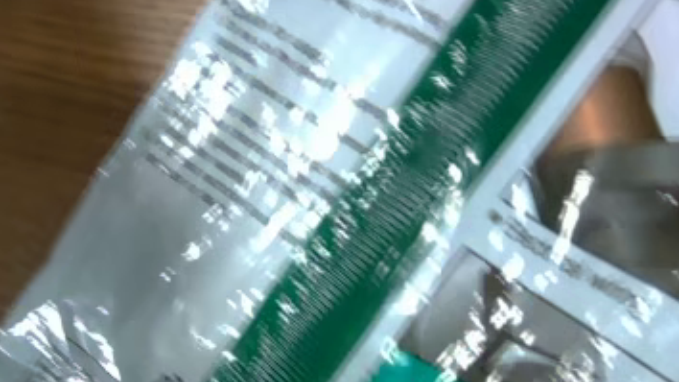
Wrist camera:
**Camera-to-point at (210, 135) range in meters? Reply in plain English.**
Relative to the camera, the point at (210, 135) sits at a depth of 0.125 meters.

**the point at (336, 47) further than 0.08 meters from cam**
yes

**Camera-to-point at (574, 223) range in meters? Reply in plain English.**
Measured from the camera, the point at (574, 223) is 0.096 meters away.

